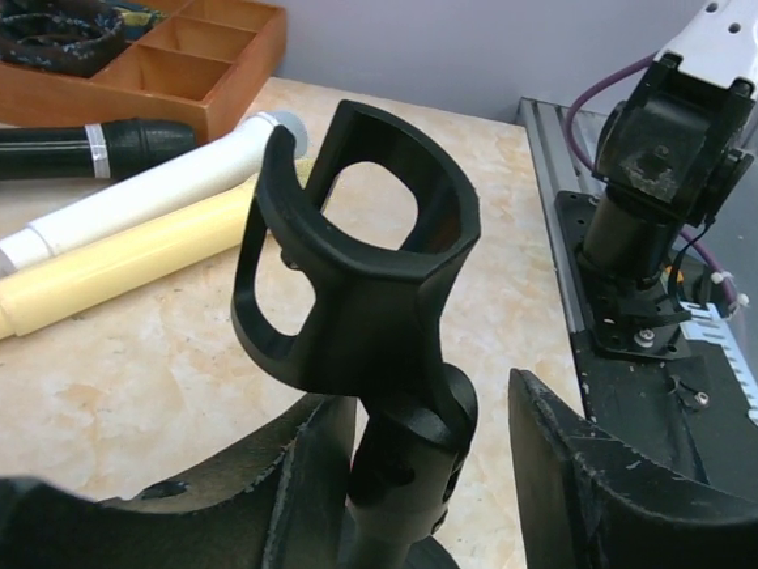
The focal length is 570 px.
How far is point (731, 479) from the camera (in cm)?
32.1
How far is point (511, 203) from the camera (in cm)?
50.6
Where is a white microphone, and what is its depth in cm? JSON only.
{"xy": [212, 169], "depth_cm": 39.7}
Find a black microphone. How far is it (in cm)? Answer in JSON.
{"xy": [111, 149], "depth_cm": 38.7}
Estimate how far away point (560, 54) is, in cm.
65.1
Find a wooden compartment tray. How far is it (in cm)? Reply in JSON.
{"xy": [192, 71], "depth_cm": 49.2}
